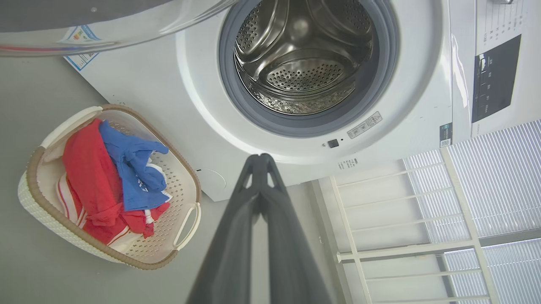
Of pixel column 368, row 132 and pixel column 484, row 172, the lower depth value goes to pixel column 368, row 132.
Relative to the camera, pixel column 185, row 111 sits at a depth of 49.0 cm.
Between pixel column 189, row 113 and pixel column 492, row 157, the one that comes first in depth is pixel column 189, row 113.
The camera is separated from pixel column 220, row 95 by 47.4 cm.
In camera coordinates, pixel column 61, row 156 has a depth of 37.1 cm.
